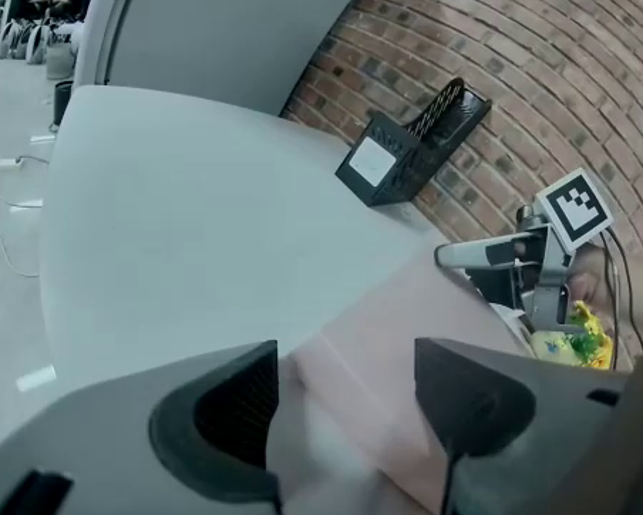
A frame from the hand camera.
Q: Determine whether the surface at column 369, row 144 or the surface at column 157, row 310 is closer to the camera.
1. the surface at column 369, row 144
2. the surface at column 157, row 310
A: 2
Q: Determine whether the surface at column 215, row 235 or the surface at column 222, row 322 is closer to the camera.
1. the surface at column 215, row 235
2. the surface at column 222, row 322
A: 2
Q: Determine whether the surface at column 347, row 212 or the surface at column 165, row 248 is closer to the camera.
1. the surface at column 165, row 248
2. the surface at column 347, row 212
A: 1
Q: How much distance lies between the surface at column 396, row 242 and the surface at column 222, row 322, point to point?
1. 0.507 m
2. 0.257 m
A: 2
Q: I need to know: is the surface at column 396, row 242 over 0.2 m from the camera?
1. No
2. Yes
A: 2
Q: how far is it the surface at column 347, row 212 to the surface at column 215, row 235
1. 0.094 m
2. 0.179 m
A: 2
Q: How much distance lies between the surface at column 369, row 144 and the surface at column 165, row 248, point to point?
1. 0.455 m
2. 0.295 m
A: 2
